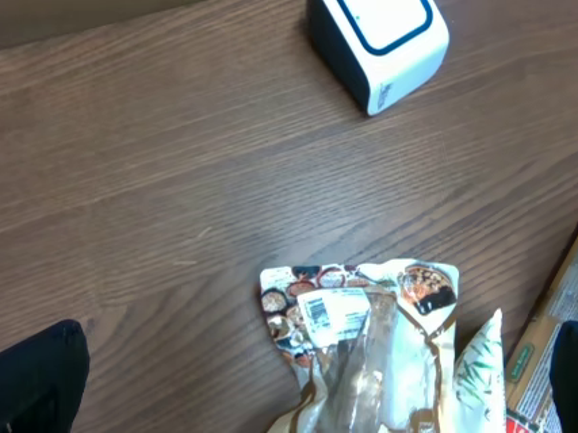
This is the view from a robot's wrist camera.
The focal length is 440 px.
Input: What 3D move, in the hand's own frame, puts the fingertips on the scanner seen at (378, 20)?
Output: Right by 5.2 cm, up by 4.0 cm, forward by 30.4 cm
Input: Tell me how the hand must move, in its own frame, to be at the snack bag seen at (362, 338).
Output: Right by 3.5 cm, down by 15.8 cm, forward by 16.2 cm
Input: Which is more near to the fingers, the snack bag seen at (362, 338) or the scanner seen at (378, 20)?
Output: The snack bag
